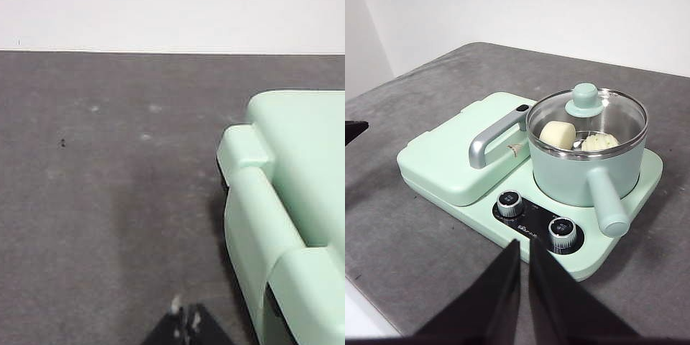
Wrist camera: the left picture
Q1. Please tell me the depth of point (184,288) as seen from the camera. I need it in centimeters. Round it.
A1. 29 centimeters

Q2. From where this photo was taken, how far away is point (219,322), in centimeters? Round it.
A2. 27 centimeters

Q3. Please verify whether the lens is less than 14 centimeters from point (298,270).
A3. no

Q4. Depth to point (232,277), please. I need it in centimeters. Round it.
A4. 30 centimeters

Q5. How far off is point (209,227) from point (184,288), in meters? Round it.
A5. 0.07 meters

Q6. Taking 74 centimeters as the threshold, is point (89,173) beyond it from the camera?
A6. no

